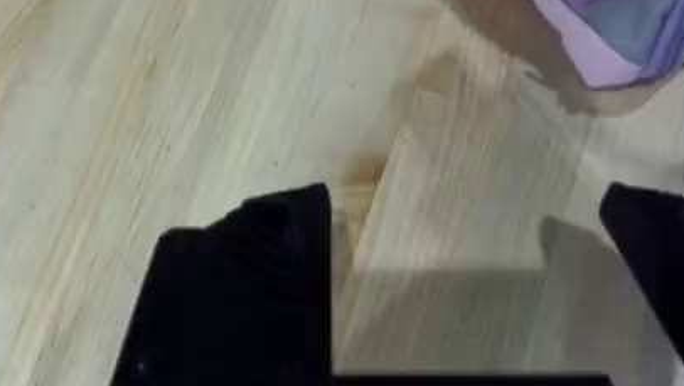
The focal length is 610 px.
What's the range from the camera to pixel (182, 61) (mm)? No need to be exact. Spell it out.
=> Three hundred forty-six millimetres.
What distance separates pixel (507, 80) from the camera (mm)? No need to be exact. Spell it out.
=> Three hundred twenty-two millimetres.
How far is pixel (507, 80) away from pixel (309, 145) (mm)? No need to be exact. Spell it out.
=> One hundred ten millimetres.
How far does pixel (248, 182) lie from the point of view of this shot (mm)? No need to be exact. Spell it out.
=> Three hundred twenty-seven millimetres.
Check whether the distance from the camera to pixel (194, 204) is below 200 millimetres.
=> No.
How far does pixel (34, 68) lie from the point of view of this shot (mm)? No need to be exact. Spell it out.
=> Three hundred fifty-six millimetres.
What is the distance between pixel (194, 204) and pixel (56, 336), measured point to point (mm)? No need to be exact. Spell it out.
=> Ninety-eight millimetres.
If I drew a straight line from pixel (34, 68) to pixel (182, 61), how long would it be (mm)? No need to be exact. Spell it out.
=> Ninety-two millimetres.
